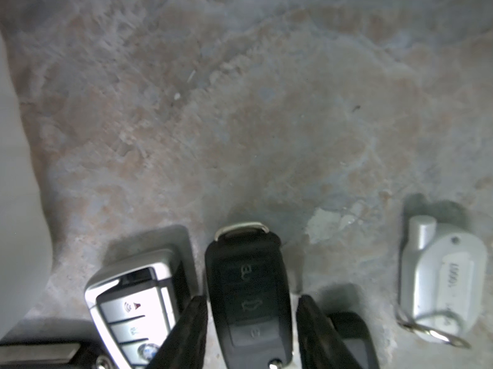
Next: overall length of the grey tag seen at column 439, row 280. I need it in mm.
52 mm.
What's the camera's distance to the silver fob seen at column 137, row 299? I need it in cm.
8.7 cm.
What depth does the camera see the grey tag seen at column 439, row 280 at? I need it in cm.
8.6 cm.
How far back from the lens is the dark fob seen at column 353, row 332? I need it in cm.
9.3 cm.
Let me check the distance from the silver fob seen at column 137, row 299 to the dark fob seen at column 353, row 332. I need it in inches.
3.8 in.
